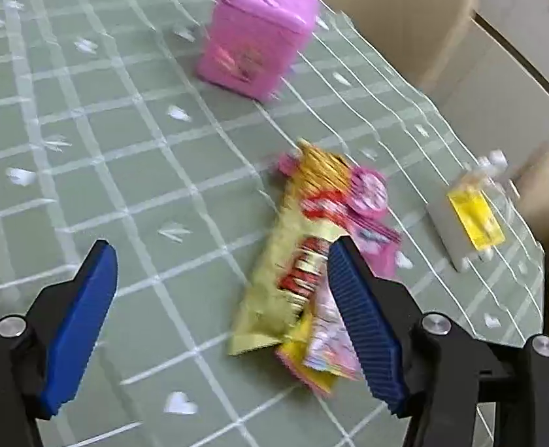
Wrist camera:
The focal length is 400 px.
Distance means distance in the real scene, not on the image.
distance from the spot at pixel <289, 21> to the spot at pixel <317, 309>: 19.9 cm.
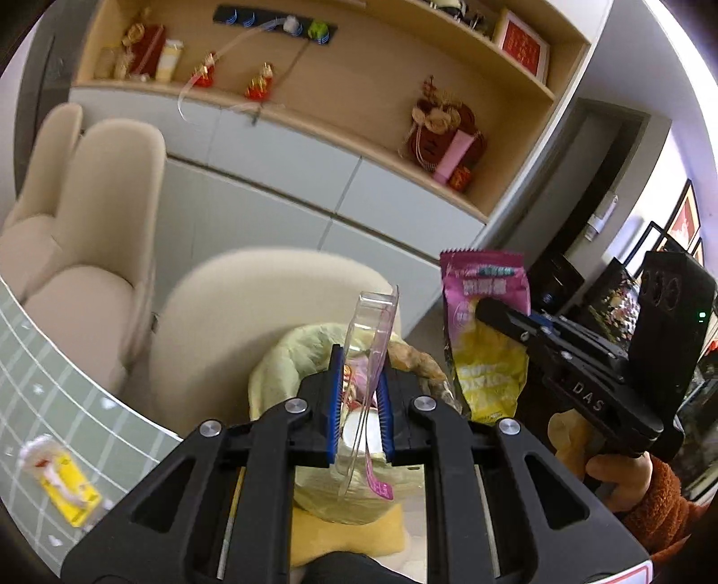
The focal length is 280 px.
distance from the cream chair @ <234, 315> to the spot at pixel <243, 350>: 5.2 cm.
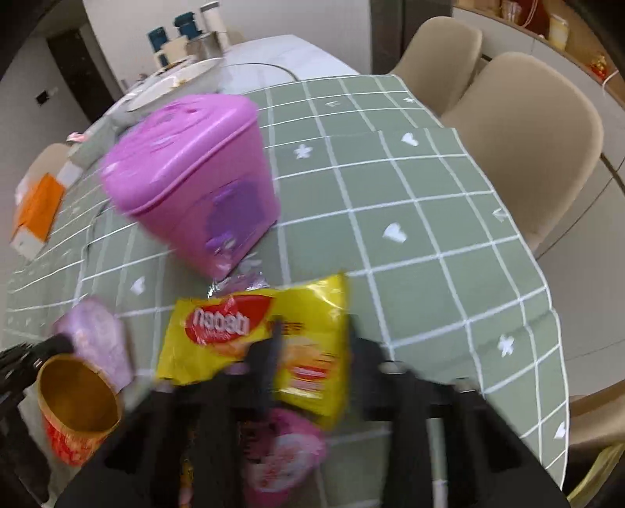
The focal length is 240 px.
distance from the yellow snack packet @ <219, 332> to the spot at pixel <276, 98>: 28.7 cm.
